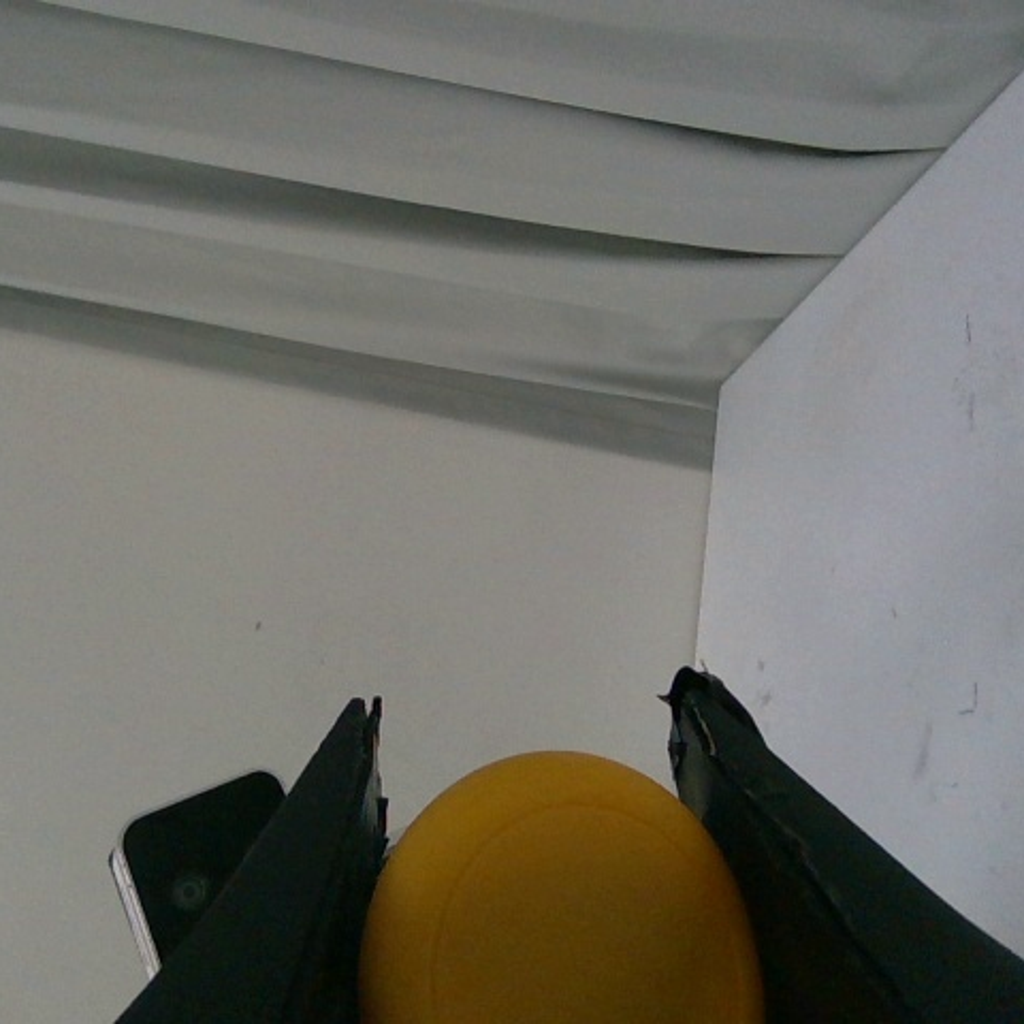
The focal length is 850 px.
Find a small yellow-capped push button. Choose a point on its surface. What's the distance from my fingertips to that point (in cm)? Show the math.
Where the fingertips would meet: pixel (491, 712), depth ≈ 10.0 cm
Small yellow-capped push button: pixel (557, 894), depth ≈ 7.3 cm
Ahead = object depth − fingertip depth = 7.3 − 10.0 = -2.7 cm
Right of the fingertips ≈ 0.4 cm
Down from the fingertips ≈ 1.0 cm
Distance = √(ahead² + right² + down²) = √((-2.7)² + 0.4² + 1.0²) = 2.9 cm
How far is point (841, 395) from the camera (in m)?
0.613
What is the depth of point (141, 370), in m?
0.864
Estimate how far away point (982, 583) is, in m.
0.434
